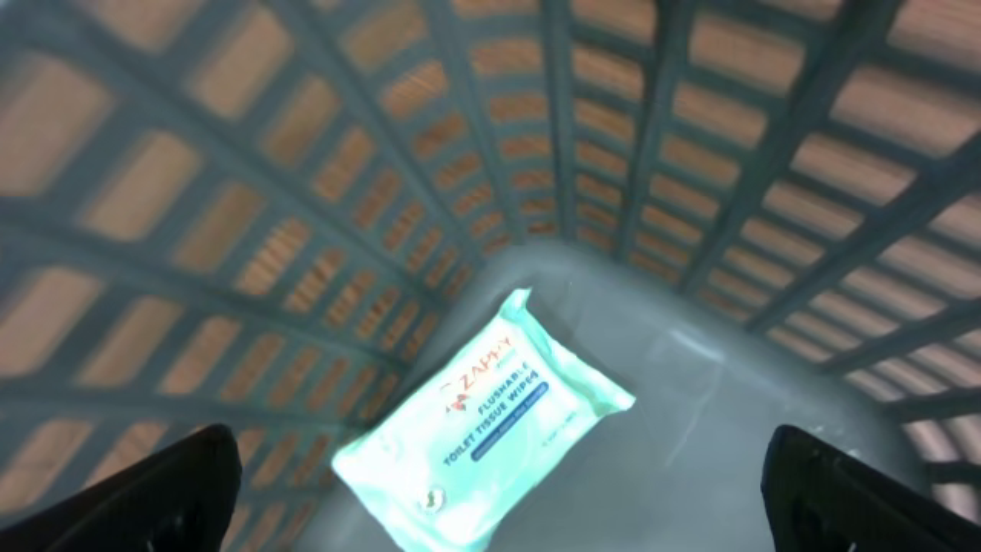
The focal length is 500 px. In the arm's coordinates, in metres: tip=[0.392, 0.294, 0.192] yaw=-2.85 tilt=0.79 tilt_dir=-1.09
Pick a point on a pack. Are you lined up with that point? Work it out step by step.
Pack: pixel (471, 442)
Spot straight below the gripper: (549, 445)
Offset right in the image ≈ -0.038 m
Offset up in the image ≈ 0.001 m
Image right, in the arm's axes = (cos(yaw), sin(yaw)) = (cos(-2.85), sin(-2.85)) = (-0.958, -0.287)
Image up, in the arm's axes = (-sin(yaw), cos(yaw)) = (0.287, -0.958)
Move = offset right × image right + offset up × image up = -0.038 × (-0.958, -0.287) + 0.001 × (0.287, -0.958) = (0.037, 0.010) m
New position = tip + move = (0.392, 0.294) + (0.037, 0.010) = (0.429, 0.304) m
Distance to move = √(0.037² + 0.010²) = 0.038 m
Lined up (within 0.02 m)? 0.038 ≥ 0.02, so no
